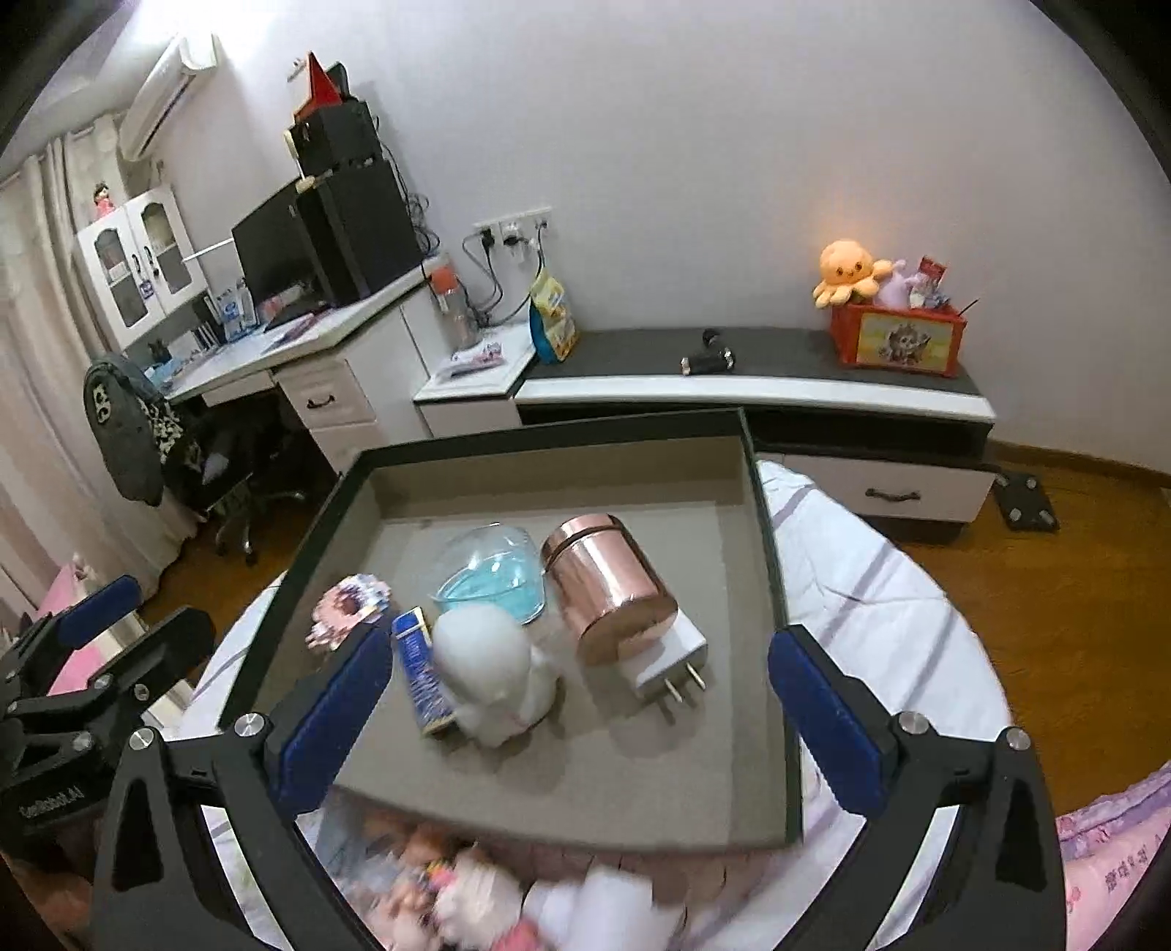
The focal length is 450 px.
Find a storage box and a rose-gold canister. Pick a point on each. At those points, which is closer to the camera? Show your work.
Storage box: pixel (916, 341), depth ≈ 78.2 cm
Rose-gold canister: pixel (615, 606), depth ≈ 16.9 cm
Depths: 16.9 < 78.2
Answer: rose-gold canister
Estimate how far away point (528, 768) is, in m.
0.187
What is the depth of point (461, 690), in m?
0.172
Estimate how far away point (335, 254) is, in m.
0.922
